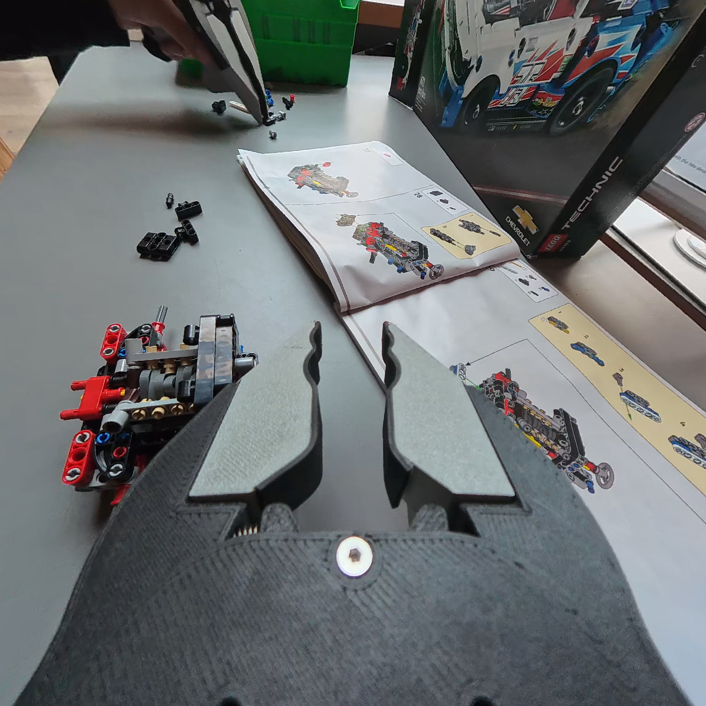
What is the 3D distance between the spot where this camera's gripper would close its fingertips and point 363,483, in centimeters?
8.5

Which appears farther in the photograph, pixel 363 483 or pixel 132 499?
pixel 363 483

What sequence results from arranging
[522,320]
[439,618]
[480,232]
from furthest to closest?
[480,232]
[522,320]
[439,618]

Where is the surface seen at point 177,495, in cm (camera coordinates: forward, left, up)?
(6.2, 3.7, -3.0)

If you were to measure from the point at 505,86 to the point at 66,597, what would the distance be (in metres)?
0.495

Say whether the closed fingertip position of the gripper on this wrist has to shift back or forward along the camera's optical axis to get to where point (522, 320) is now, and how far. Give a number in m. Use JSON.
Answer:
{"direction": "forward", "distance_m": 0.085}

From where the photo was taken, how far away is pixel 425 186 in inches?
13.37

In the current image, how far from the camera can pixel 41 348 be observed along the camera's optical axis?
185mm

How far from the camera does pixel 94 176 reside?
0.965 ft

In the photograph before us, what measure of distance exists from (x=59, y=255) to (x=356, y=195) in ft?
0.867

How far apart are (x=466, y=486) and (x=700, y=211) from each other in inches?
13.26

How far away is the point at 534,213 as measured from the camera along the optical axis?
0.915ft

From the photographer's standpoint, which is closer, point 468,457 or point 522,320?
point 468,457

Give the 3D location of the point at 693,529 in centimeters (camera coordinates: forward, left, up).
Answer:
(16.1, -18.6, -9.6)

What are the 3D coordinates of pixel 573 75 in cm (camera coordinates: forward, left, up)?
(23.4, -17.4, 21.9)

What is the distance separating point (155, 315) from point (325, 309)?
0.120 meters

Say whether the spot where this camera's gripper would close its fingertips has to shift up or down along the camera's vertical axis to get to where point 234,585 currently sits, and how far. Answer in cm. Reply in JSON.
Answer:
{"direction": "down", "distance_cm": 5.0}

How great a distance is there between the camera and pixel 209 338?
0.147 m

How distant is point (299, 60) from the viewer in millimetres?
482

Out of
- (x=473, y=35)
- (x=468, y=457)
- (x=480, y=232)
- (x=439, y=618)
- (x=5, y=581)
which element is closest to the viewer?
(x=439, y=618)

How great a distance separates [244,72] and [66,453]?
442 mm

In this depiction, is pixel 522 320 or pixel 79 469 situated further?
pixel 522 320

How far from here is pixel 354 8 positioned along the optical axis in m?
0.440

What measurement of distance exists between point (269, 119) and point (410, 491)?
19.60 inches

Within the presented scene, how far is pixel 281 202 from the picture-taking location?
0.904ft

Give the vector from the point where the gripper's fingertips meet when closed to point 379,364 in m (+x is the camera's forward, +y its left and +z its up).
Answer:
(0.047, -0.018, -0.022)

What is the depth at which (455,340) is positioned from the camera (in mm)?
220
